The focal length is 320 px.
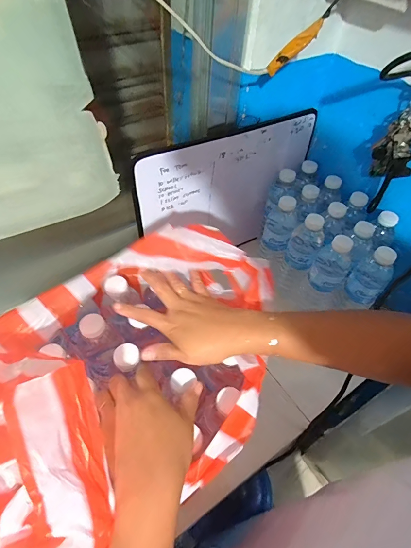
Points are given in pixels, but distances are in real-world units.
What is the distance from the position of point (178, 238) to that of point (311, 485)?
121.0 cm

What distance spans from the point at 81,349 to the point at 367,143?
580mm

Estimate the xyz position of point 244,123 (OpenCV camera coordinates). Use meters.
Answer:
(0.067, -0.261, 0.559)

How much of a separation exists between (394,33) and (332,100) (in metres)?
0.137

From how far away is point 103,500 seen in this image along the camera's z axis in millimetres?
261

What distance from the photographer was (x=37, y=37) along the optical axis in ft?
1.140

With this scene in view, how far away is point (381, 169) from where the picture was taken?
555mm

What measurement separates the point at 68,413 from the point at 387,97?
0.619 metres

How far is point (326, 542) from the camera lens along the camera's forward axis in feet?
0.830

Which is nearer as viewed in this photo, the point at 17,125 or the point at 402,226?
the point at 17,125

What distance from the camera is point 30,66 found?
0.361 meters

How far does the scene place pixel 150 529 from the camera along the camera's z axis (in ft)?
0.810

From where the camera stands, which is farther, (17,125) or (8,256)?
(8,256)

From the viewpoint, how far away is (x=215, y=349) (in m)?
0.373

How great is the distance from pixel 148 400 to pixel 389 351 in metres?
0.251

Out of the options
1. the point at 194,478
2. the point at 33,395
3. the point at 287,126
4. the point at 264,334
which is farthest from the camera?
the point at 287,126

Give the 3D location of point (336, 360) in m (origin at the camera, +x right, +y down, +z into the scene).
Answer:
(0.144, 0.095, 0.354)

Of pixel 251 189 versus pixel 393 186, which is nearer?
pixel 393 186

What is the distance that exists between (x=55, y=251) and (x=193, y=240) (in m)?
0.360

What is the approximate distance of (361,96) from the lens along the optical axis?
1.819 ft

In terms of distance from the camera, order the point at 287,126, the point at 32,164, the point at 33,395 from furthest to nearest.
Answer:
the point at 287,126 > the point at 32,164 > the point at 33,395

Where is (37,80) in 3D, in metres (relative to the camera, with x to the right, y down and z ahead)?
(-0.195, -0.224, 0.373)

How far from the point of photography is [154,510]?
253 millimetres
